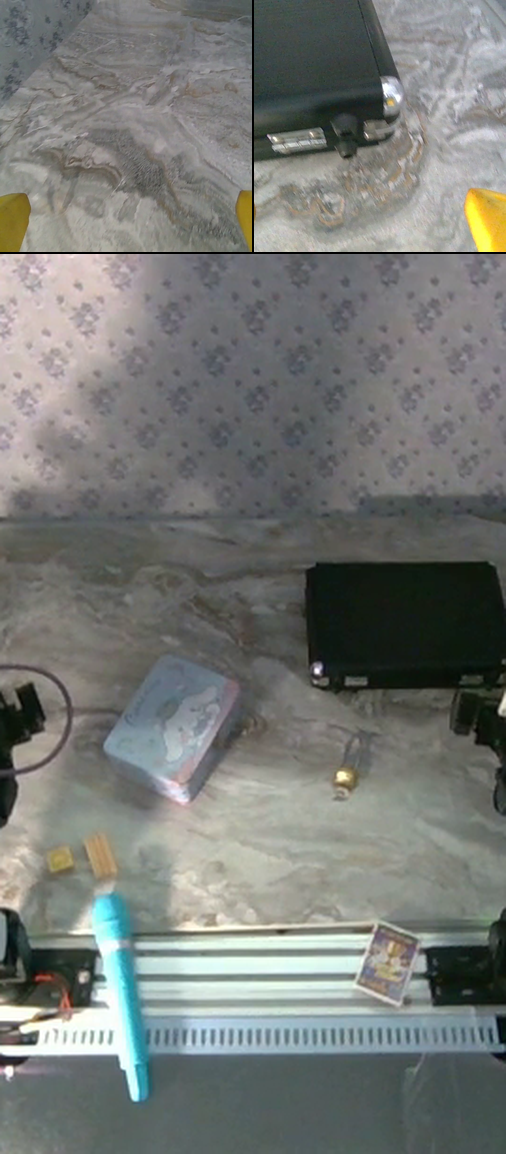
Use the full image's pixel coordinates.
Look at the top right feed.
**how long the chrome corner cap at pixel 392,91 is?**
It's about 0.9 in long.

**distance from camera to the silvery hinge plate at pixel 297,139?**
Depth: 5.0 in.

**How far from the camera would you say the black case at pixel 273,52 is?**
Approximately 5.2 in.

